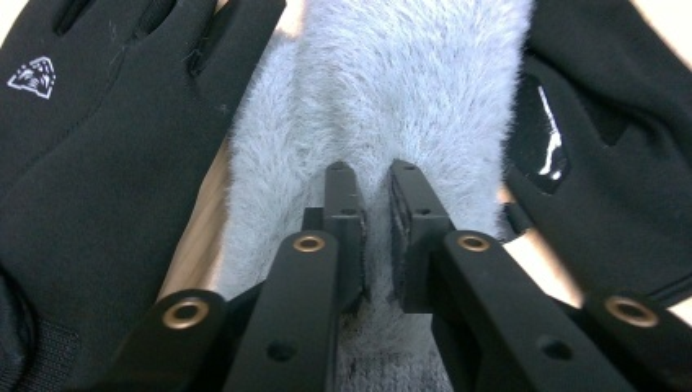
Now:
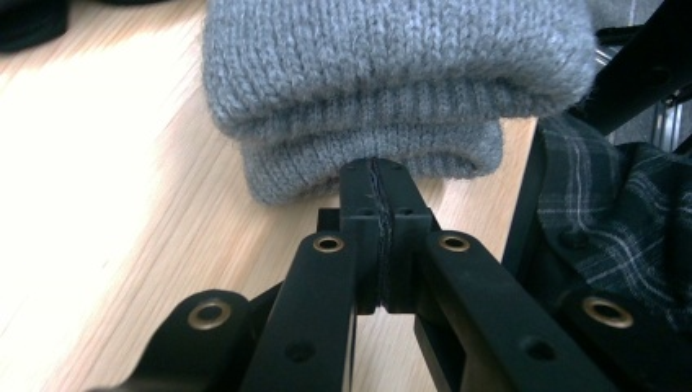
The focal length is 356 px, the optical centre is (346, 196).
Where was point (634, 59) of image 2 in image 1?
out of view
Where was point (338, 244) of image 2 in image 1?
on the gripper
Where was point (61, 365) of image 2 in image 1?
out of view
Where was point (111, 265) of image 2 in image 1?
out of view
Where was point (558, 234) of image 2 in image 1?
out of view
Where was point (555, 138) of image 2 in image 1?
out of view
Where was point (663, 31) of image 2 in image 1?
out of view
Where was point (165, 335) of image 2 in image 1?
on the gripper
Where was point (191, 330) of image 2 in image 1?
on the gripper
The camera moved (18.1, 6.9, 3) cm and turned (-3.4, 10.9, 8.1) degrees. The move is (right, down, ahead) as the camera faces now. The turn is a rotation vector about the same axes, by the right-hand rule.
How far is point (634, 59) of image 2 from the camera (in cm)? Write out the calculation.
In image 1: out of view, so can't triangulate
Depth ≈ 33.9 cm
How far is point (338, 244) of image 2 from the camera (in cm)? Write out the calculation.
In image 1: it moves with the camera, so can't triangulate
Depth ≈ 7.7 cm
